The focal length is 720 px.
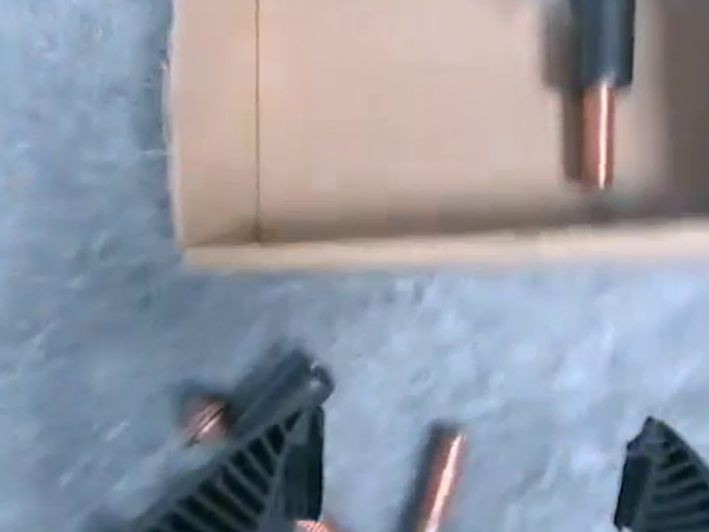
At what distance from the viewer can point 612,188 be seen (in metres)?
0.212

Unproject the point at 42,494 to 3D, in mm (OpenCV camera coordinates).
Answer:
(-115, 84, 268)

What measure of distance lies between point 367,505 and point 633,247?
12.1 centimetres

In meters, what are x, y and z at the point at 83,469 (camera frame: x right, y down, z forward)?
(-0.098, 0.074, 0.263)

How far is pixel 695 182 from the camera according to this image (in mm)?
205

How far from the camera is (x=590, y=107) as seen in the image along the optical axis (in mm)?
207

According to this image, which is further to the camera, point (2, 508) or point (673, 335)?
point (2, 508)

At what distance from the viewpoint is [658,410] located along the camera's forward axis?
20.5cm

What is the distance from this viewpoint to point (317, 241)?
23.9cm

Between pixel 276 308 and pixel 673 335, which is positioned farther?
pixel 276 308

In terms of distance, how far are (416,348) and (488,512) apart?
2.16 inches

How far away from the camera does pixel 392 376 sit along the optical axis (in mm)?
230

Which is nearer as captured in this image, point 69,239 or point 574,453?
point 574,453

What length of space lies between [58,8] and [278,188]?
0.117 metres

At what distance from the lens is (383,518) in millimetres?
228

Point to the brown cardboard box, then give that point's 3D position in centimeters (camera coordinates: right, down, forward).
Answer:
(489,247), at (3.3, -0.4, 17.4)

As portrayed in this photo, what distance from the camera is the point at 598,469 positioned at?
0.209 meters

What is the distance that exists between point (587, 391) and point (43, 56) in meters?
0.231
